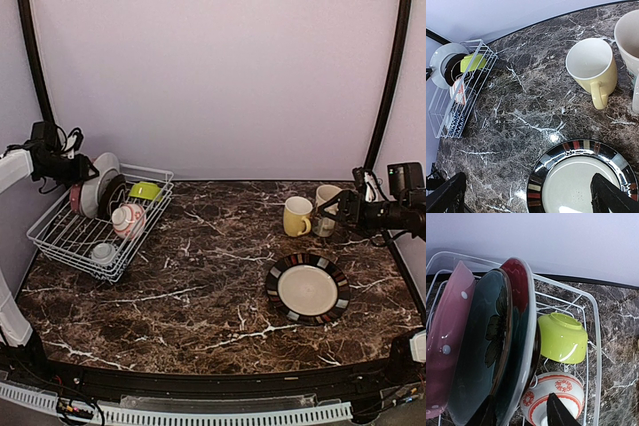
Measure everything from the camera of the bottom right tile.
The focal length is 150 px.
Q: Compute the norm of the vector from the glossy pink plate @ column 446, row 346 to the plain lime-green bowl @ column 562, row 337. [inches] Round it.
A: approx. 7 in
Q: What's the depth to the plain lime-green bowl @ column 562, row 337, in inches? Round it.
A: approx. 9 in
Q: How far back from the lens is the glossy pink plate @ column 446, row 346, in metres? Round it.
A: approx. 0.09 m
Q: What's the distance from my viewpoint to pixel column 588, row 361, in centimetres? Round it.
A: approx. 37 cm
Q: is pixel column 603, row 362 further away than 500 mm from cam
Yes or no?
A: no
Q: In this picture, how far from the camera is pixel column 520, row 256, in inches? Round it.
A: approx. 13 in
